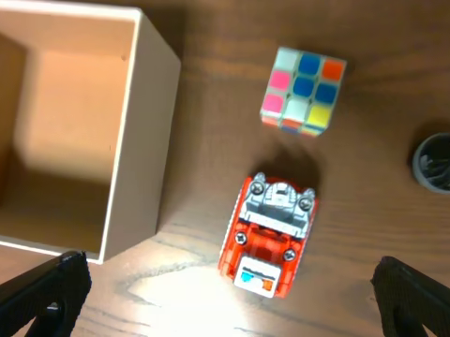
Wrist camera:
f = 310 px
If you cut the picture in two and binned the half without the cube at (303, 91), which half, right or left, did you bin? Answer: left
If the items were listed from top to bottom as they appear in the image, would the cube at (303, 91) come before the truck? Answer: yes
